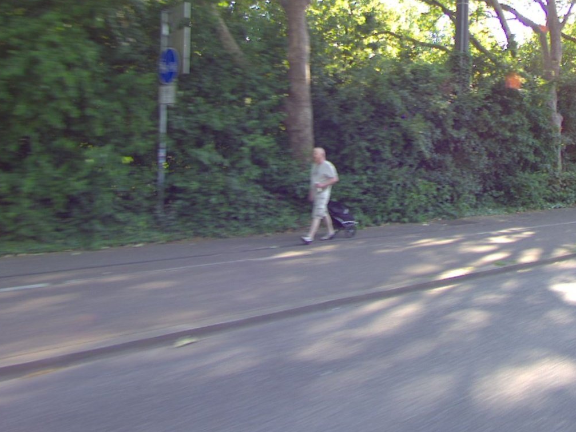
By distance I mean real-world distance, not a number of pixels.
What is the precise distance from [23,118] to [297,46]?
5552 mm

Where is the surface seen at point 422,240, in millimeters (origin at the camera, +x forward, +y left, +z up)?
(10367, -2472, -414)

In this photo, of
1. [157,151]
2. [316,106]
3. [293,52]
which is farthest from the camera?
[316,106]

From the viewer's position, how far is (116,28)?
920 centimetres

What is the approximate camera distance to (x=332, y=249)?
9.12 meters

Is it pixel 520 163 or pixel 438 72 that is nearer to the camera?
pixel 438 72

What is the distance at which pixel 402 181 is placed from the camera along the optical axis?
13.5 metres

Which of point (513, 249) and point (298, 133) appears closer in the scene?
point (513, 249)

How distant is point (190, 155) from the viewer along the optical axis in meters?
10.5

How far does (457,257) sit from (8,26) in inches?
298

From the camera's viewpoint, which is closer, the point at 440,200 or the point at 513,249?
the point at 513,249

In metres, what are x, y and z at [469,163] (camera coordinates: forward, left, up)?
(15.66, -5.11, 1.41)

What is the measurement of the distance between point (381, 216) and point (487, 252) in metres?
3.70

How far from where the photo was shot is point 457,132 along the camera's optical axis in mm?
14645

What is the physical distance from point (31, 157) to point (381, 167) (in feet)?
26.3

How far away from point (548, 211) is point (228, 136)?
10054 millimetres

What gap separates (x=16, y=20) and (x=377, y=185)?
26.0ft

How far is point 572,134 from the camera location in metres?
19.5

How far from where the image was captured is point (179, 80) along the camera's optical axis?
36.5 ft

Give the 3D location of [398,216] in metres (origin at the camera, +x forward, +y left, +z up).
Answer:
(13.37, -2.64, 0.00)

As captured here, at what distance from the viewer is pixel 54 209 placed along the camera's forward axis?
8.91 meters

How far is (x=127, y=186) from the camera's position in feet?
30.8

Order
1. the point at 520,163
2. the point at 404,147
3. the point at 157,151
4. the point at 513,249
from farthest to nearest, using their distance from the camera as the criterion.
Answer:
1. the point at 520,163
2. the point at 404,147
3. the point at 157,151
4. the point at 513,249
